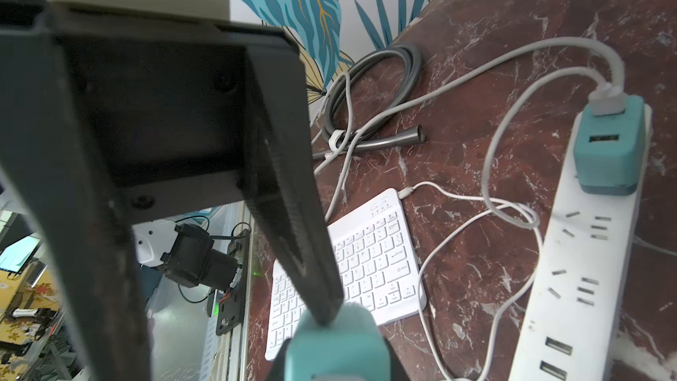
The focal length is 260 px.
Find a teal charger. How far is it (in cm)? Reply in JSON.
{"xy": [611, 138], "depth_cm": 15.4}
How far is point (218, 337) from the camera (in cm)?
47.7
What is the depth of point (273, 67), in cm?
8.7
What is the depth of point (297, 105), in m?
0.085
